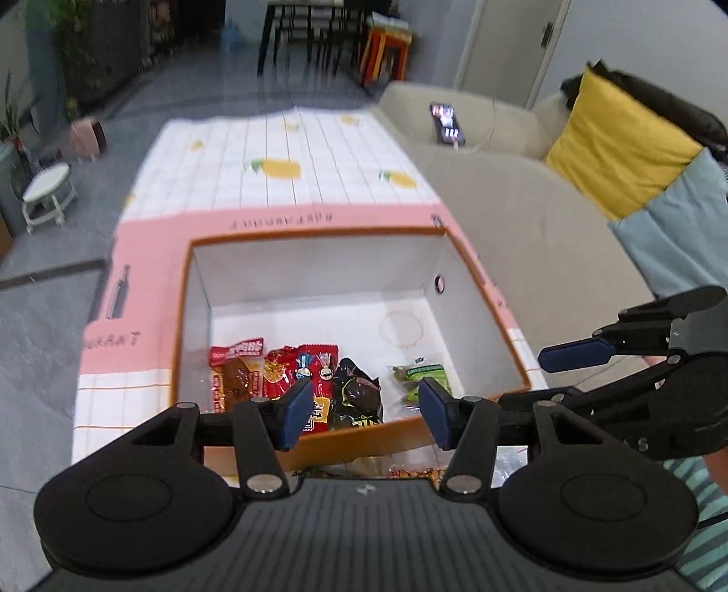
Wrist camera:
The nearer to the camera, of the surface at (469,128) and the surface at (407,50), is the surface at (469,128).
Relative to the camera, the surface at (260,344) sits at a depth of 35.8 cm.
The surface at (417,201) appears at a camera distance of 61.6 cm.
